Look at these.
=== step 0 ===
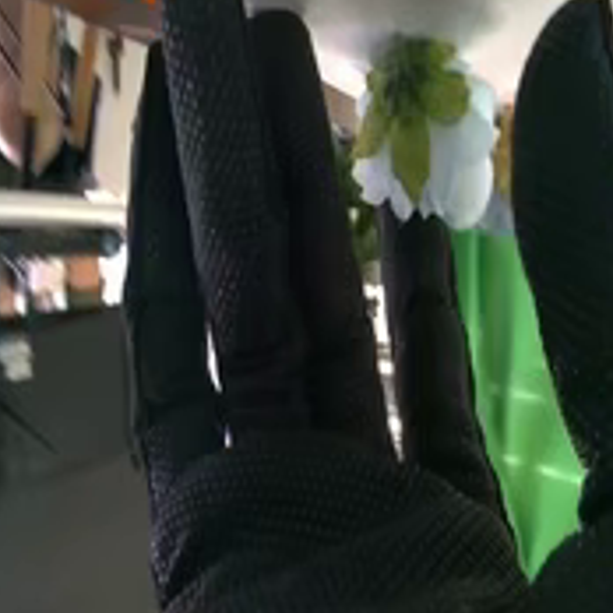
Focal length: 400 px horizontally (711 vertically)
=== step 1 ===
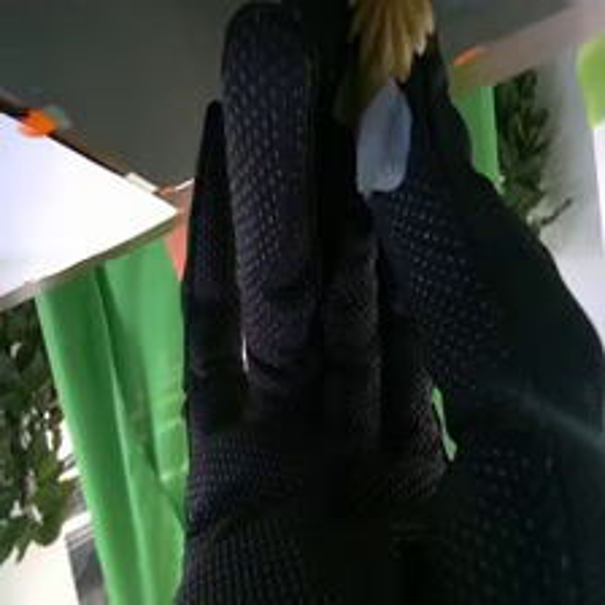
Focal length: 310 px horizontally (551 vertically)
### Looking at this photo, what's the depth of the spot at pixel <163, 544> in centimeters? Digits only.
141.2

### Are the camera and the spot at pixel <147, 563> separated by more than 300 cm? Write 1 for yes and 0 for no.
0

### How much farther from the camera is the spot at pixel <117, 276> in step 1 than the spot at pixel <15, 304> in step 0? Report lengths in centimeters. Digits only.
67.8

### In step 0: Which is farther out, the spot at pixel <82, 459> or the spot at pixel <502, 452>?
spot at pixel <502, 452>

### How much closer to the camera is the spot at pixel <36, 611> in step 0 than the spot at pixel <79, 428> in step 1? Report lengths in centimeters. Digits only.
67.3

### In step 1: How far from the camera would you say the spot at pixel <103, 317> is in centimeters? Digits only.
137.3

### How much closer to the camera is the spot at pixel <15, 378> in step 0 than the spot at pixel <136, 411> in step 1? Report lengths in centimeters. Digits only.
71.5

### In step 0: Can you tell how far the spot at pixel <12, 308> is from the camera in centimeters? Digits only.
64.0

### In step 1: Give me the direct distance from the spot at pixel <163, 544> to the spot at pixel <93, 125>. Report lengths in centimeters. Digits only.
155.1

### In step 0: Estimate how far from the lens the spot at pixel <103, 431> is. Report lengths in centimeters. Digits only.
73.3

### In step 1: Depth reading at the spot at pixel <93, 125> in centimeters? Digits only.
14.1

